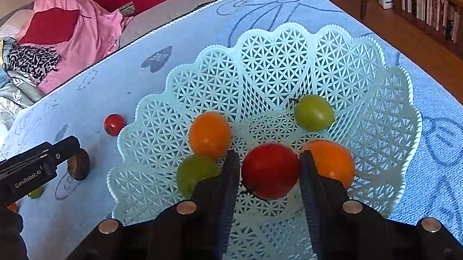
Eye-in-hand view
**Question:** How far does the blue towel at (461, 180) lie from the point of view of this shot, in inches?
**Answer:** That's 5 in.

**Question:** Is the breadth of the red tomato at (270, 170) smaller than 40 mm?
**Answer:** Yes.

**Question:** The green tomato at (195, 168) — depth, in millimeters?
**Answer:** It's roughly 175 mm from the lens.

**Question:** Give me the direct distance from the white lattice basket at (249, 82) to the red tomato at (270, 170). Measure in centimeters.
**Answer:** I'd say 15 cm.

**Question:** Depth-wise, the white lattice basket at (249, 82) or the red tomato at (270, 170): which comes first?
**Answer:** The nearer one is the red tomato.

